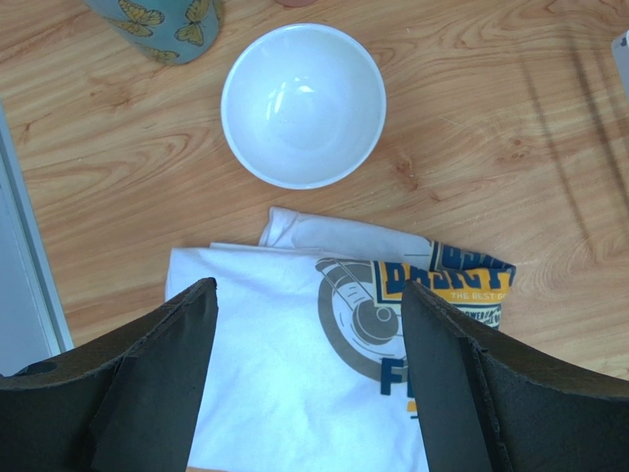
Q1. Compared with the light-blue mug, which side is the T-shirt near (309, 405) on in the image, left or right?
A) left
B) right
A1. B

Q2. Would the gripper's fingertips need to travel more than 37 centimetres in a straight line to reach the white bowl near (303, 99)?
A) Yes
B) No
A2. B

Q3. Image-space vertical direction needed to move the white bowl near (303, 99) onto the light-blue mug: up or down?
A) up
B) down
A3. A

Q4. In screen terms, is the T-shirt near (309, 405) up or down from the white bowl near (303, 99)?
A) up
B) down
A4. B

